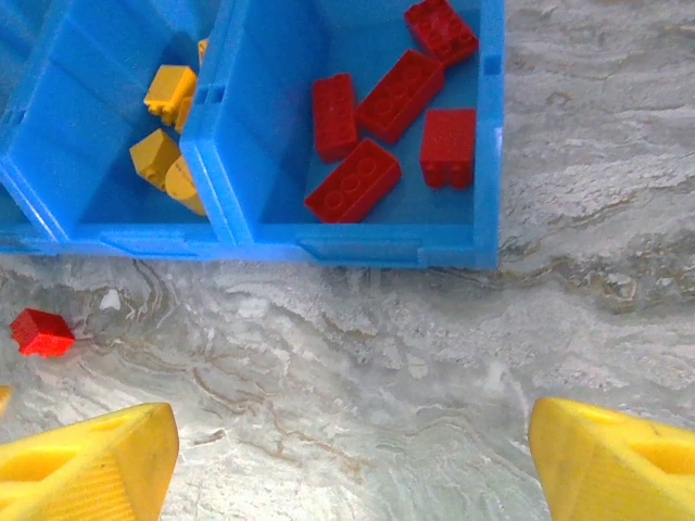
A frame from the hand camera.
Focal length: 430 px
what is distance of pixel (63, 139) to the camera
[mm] About 298 mm.
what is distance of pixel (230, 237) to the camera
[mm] About 257 mm.
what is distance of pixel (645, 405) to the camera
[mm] About 221 mm.
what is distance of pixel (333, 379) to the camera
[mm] About 274 mm.
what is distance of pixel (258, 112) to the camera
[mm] About 259 mm.
